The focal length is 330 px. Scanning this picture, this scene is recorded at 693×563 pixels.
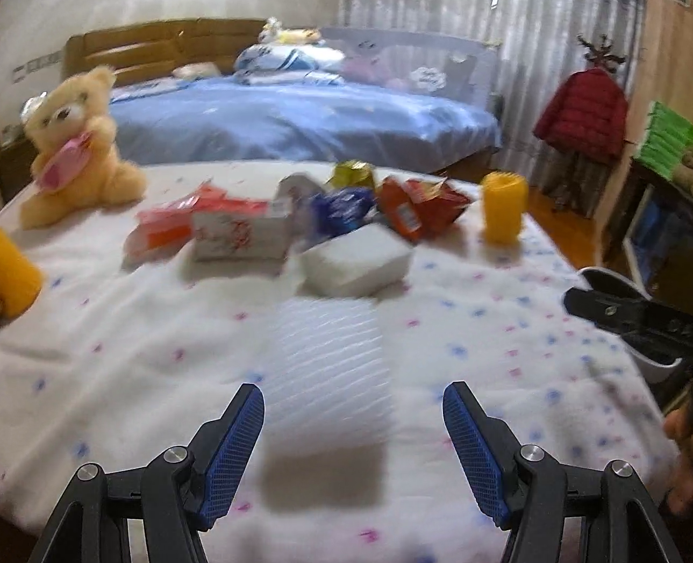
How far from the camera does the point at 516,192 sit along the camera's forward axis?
0.347 m

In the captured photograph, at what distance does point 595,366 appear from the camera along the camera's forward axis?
240 millimetres

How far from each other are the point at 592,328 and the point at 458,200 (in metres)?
0.212

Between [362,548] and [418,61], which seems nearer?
[362,548]

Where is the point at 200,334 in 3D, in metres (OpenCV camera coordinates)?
(-0.106, 0.037, 0.224)

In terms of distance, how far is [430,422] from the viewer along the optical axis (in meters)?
0.190

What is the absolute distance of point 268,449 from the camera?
6.46 inches

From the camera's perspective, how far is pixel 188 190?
40.8 centimetres

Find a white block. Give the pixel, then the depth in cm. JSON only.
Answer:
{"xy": [357, 261], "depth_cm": 26.7}

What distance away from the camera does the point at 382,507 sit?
0.475 feet

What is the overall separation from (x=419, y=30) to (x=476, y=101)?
62.1 cm

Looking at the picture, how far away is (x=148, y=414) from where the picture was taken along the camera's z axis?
167 millimetres

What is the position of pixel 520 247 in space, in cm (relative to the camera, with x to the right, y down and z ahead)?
(22.4, -4.7, 38.7)

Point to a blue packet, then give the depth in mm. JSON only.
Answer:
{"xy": [341, 209], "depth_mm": 322}

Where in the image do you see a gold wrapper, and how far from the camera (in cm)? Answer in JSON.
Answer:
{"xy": [354, 171], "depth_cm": 40.5}

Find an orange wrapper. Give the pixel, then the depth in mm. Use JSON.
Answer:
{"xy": [163, 225], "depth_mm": 300}

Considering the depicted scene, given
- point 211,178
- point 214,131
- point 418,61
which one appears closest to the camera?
point 211,178

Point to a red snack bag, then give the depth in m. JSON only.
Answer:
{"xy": [419, 204], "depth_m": 0.370}

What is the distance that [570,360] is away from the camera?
24.3 centimetres

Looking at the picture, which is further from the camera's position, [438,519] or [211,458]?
[438,519]

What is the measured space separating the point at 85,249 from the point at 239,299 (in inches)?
8.48

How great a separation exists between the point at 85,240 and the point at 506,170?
2738mm
